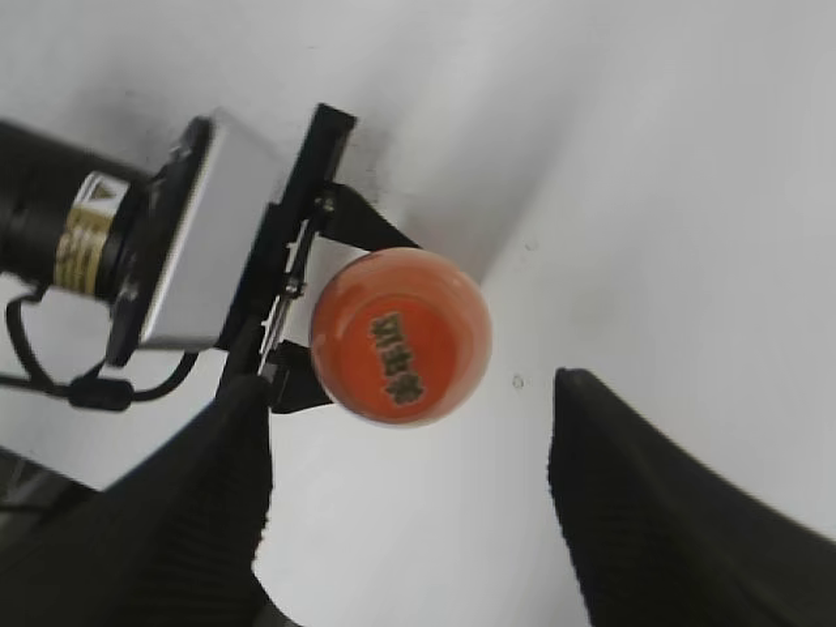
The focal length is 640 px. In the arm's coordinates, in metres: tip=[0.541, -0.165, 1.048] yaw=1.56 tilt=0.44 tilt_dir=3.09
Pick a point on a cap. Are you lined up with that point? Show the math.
Cap: at (399, 337)
Going straight down, the gripper lands at: (410, 404)
Offset right in the image ≈ -0.003 m
Offset up in the image ≈ 0.015 m
Image right, in the arm's axes = (cos(yaw), sin(yaw)) = (cos(1.56), sin(1.56)) = (0.011, 1.000)
Image up, in the arm's axes = (-sin(yaw), cos(yaw)) = (-1.000, 0.011)
Move = offset right · image right + offset up · image up = -0.003 · (0.011, 1.000) + 0.015 · (-1.000, 0.011) = (-0.015, -0.003) m
Goal = tip + move = (0.541, -0.165) + (-0.015, -0.003) = (0.526, -0.168) m
Length of the move = √((-0.015)² + (-0.003)²) = 0.015 m
Lined up (within 0.02 m)? 0.015 < 0.02, so yes
